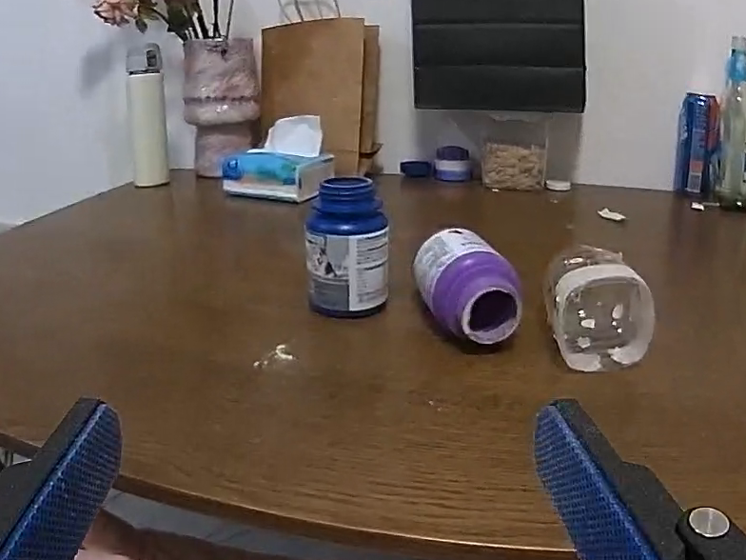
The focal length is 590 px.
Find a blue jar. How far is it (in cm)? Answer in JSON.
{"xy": [347, 248], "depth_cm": 41.6}
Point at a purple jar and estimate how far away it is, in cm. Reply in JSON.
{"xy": [467, 287], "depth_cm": 36.0}
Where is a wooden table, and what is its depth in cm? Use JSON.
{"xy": [243, 355], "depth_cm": 38.3}
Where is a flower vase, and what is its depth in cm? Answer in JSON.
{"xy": [223, 106], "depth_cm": 93.1}
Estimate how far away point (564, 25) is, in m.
0.71
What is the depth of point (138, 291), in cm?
49.6
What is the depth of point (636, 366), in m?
0.34
